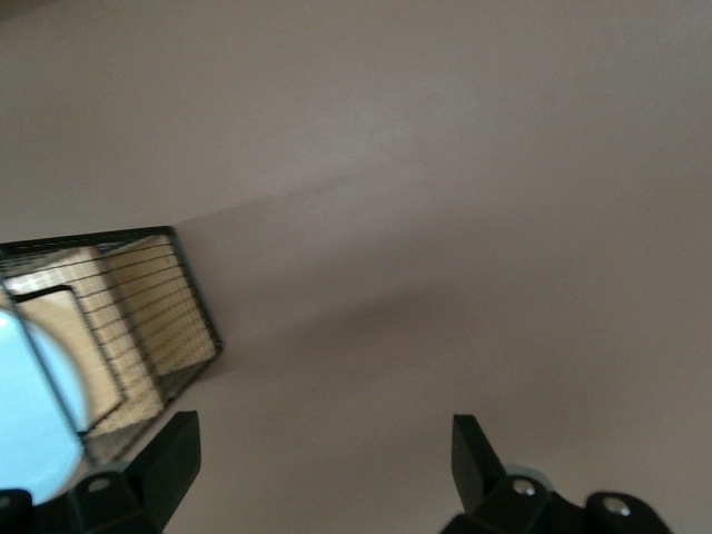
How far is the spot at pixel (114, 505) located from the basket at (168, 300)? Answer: About 37.2 centimeters.
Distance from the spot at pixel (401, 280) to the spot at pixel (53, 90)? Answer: About 43.8 centimeters.
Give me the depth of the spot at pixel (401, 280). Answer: About 49.8 centimeters.
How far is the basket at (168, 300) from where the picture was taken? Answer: About 44.3 centimeters.
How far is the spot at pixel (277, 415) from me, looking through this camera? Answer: About 52.4 centimeters.
